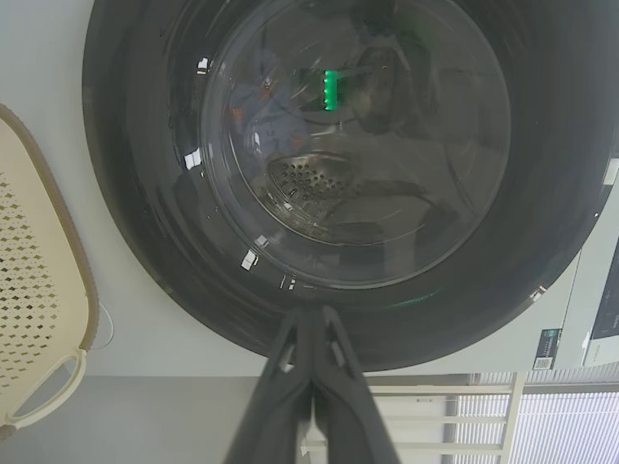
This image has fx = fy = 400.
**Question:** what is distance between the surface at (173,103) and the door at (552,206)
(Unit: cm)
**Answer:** 34.5

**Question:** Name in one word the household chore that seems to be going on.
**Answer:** Laundry

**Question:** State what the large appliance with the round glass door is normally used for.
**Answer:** It is normally used for washing clothes.

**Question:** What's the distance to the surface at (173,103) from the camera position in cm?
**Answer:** 35.4

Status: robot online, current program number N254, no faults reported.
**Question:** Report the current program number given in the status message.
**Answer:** Program number N254

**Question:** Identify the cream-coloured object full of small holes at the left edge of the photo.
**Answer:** It is a plastic laundry basket with a handle.

